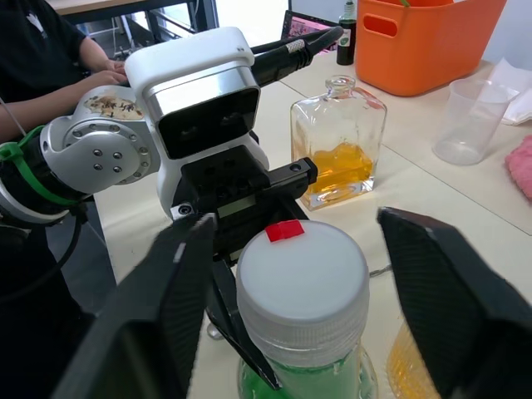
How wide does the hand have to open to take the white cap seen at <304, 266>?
3.6 cm
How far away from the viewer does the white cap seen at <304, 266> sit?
9.2 cm
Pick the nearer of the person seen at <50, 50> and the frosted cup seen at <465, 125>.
The frosted cup
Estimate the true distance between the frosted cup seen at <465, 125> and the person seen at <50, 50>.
107.4 cm
